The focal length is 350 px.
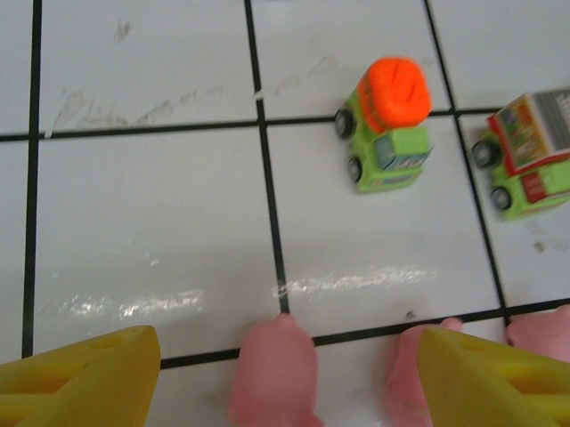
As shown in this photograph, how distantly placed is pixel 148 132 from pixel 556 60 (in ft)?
0.733

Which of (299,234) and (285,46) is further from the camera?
(285,46)

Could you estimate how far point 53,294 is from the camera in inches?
5.43

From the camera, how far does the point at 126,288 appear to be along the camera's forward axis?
0.465 ft

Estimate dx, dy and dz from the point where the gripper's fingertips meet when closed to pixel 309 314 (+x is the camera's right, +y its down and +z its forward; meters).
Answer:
(0.010, 0.008, 0.055)

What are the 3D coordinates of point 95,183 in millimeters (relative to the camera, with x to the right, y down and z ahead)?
(-80, -14, 150)

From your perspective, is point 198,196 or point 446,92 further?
point 446,92

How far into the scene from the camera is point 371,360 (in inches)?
5.79

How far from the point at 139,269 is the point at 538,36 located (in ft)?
0.806

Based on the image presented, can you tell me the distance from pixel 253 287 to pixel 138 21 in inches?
5.49

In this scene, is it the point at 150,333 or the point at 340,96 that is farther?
the point at 340,96

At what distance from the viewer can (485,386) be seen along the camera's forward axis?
6.4 centimetres

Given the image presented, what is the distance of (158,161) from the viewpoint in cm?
15.5

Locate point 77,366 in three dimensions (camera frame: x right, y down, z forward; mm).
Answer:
(-41, 31, 70)

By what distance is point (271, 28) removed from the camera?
17.9cm

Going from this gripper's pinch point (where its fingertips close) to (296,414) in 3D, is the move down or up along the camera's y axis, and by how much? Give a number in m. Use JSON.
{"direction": "down", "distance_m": 0.034}

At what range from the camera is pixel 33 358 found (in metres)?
0.071

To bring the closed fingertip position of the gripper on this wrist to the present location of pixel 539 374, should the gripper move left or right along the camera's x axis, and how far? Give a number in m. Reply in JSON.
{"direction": "right", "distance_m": 0.050}

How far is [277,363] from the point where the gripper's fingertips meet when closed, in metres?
0.036

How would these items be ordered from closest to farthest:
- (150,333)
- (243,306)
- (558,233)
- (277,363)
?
(150,333) < (277,363) < (243,306) < (558,233)

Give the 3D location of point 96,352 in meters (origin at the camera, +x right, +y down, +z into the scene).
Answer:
(-0.040, 0.029, 0.075)

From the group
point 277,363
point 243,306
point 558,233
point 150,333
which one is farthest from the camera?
point 558,233

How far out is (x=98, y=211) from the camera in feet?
0.483

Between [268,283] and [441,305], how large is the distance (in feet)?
0.255

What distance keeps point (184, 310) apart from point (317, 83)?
0.403 ft

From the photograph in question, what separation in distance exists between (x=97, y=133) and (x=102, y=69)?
0.032 meters

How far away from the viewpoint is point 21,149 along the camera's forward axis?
14.9 centimetres
